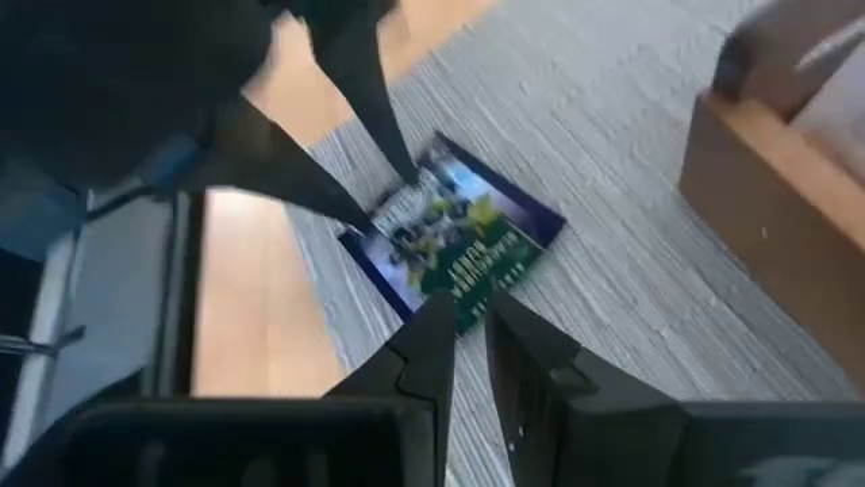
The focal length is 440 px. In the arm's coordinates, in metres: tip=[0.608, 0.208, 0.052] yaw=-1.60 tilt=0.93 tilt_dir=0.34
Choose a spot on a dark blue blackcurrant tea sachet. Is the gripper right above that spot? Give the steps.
Dark blue blackcurrant tea sachet: at (453, 236)
Spot straight below the gripper: (525, 358)
Error right in the image ≈ -0.022 m
Error up in the image ≈ 0.048 m
Image right, in the arm's axes = (cos(yaw), sin(yaw)) = (cos(-1.60), sin(-1.60)) = (-0.029, -1.000)
Image up, in the arm's axes = (-sin(yaw), cos(yaw)) = (1.000, -0.029)
Move = error right * image right + error up * image up = -0.022 * (-0.029, -1.000) + 0.048 * (1.000, -0.029) = (0.049, 0.021) m
Goal = tip + move = (0.608, 0.208) + (0.049, 0.021) = (0.657, 0.229) m
Distance to move = sqrt(0.049^2 + 0.021^2) = 0.053 m
Lined up (within 0.02 m)? 0.053 >= 0.02, so no
